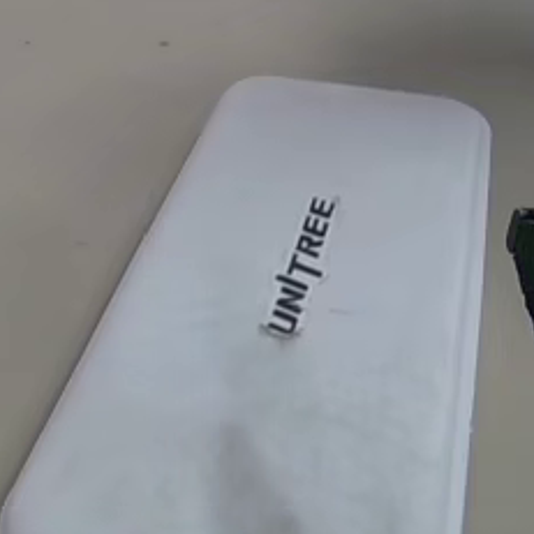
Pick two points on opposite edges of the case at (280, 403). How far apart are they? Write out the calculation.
Real size ≈ 8.1 cm
Opposite edges: (66, 384), (469, 421)
Size in the image = sqrt((469 - 66)^2 + (421 - 384)^2) = 405 px
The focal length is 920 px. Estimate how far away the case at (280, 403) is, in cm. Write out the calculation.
Distance from the camera = focal length * real size / size in the image = 920 * 8.1 / 405 = 18.4 cm
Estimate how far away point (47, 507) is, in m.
0.164
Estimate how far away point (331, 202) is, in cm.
24.0
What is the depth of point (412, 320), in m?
0.202
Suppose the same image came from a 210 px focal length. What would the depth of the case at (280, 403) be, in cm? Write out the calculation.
Distance from the camera = focal length * real size / size in the image = 210 * 8.1 / 405 = 4.2 cm
